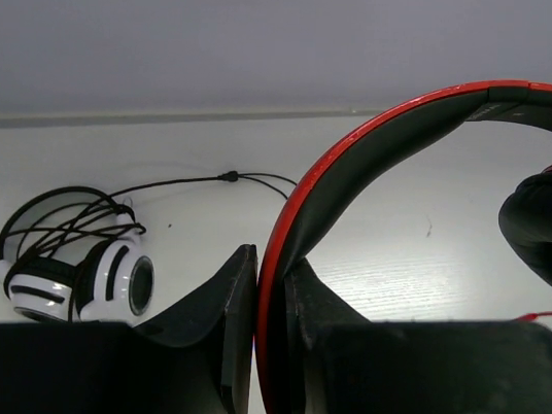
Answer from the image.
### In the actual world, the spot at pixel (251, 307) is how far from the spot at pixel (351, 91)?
51.1 cm

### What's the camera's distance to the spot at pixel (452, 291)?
49.8 cm

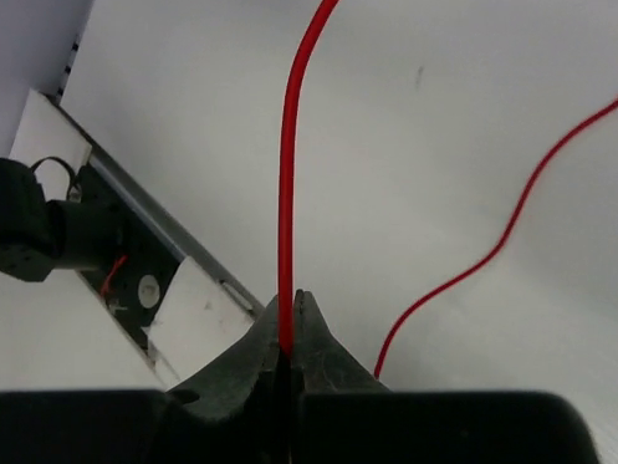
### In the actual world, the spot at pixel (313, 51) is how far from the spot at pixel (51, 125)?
38.8 cm

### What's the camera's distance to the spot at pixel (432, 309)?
26.9 cm

